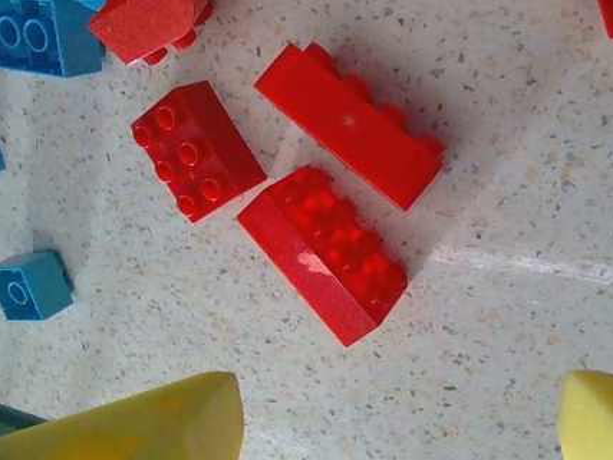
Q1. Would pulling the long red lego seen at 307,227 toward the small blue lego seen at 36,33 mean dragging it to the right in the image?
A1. No

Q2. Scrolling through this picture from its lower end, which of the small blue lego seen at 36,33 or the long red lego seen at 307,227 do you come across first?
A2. The long red lego

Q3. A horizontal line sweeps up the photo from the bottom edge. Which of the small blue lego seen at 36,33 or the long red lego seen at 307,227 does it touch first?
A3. The long red lego

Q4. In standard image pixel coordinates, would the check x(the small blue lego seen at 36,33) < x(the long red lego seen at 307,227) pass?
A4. Yes

